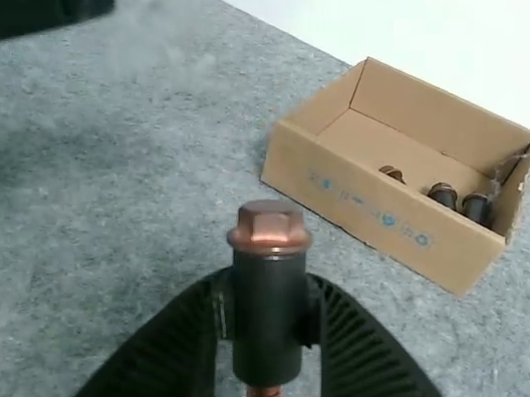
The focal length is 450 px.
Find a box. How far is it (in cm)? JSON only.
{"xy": [377, 117], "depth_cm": 40.2}
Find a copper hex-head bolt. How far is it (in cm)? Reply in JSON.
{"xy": [271, 230], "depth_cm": 10.8}
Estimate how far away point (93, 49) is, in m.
0.394
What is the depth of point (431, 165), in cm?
37.1
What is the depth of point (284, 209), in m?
0.113
